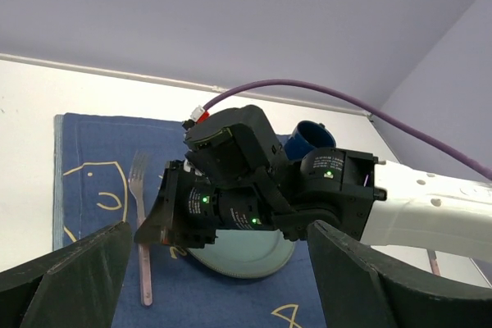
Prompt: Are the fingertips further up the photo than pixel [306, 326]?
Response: Yes.

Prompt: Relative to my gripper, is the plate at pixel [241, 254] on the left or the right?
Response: Right.

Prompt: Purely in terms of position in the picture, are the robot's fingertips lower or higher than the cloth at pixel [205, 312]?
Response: The robot's fingertips are higher in the picture.

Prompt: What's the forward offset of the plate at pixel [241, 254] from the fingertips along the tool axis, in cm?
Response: About 15.2 centimeters, forward only.

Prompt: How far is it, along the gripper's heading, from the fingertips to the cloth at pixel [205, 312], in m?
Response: Around 0.058 meters forward.

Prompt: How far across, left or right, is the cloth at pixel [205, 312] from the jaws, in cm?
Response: Looks like 2.9 centimeters to the left.

